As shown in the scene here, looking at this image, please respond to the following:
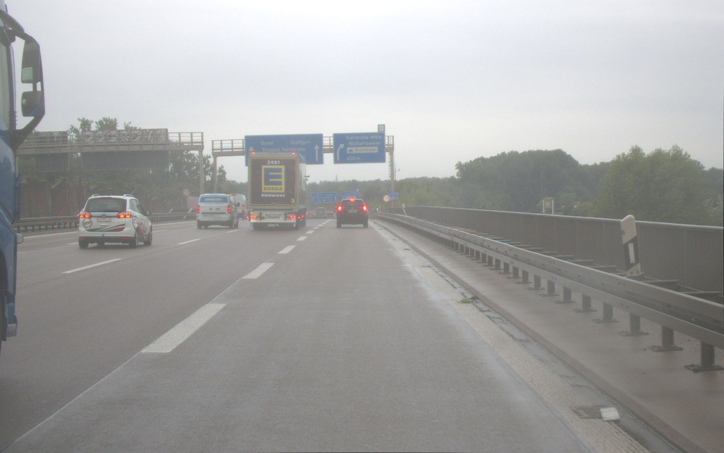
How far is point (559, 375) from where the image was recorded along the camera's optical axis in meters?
11.3

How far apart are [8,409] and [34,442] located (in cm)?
147

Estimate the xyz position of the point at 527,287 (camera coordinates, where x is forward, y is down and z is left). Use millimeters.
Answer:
(20345, 1025, -2645)

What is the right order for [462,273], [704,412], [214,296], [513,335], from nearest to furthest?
[704,412] → [513,335] → [214,296] → [462,273]

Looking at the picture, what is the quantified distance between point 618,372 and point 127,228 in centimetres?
2900

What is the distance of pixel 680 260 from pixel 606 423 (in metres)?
6.50

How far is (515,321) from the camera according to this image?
15509 millimetres

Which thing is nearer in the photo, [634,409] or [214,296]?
[634,409]

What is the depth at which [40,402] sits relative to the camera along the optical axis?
9.80 m

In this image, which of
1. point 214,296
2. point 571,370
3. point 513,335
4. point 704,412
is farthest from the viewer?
point 214,296

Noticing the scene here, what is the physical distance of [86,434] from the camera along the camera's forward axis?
27.9ft

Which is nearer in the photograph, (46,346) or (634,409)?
(634,409)

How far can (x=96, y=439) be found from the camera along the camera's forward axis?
8.43m

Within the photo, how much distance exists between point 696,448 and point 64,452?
3.82m

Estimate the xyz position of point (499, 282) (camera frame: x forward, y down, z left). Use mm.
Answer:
(21619, 1008, -2339)

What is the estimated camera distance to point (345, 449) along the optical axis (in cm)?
806

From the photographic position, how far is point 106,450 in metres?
8.05

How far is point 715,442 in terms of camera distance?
7.69m

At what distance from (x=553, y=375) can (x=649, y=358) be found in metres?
0.98

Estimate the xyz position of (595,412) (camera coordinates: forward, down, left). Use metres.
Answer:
(9.31, 1.36, -1.70)

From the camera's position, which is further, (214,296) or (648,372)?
(214,296)

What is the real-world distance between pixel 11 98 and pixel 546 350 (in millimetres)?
5874

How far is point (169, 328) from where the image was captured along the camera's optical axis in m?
15.1
